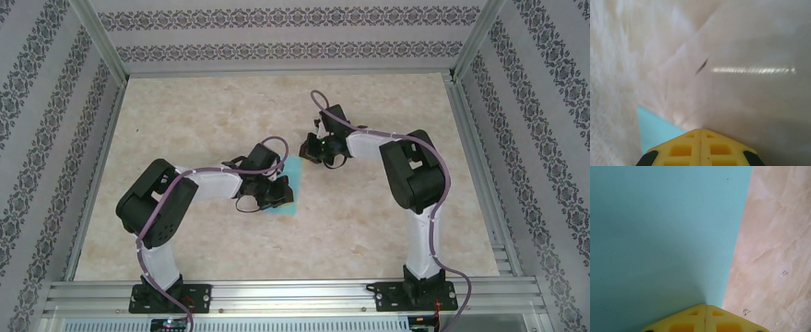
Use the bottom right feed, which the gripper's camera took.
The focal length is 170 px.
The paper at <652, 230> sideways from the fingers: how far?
Something like 2 centimetres left.
